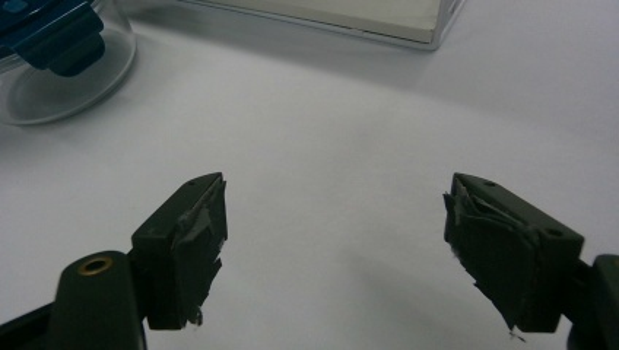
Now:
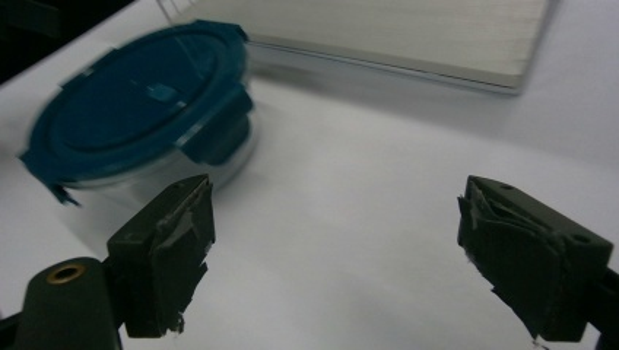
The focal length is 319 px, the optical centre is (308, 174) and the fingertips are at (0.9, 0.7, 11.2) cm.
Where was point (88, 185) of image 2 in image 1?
out of view
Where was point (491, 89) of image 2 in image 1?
[402, 44]
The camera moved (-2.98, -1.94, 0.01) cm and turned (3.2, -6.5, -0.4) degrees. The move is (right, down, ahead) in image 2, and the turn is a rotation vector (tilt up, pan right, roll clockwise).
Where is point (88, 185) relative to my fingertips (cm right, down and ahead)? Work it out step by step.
In image 1: out of view, so can't triangulate
Depth by eye ≈ 16.9 cm
Right of the camera = (x - centre x) * depth / focal length = (88 - 308) * 16.9 / 319 = -11.7 cm
Down from the camera = (y - centre y) * depth / focal length = (185 - 174) * 16.9 / 319 = 0.6 cm
From the fingertips = (right, down, depth) - fingertips = (-11.7, 0.6, 16.9) - (0.9, 0.7, 11.2) = (-12.6, -0.1, 5.7) cm
Is that point where the fingertips would close? no
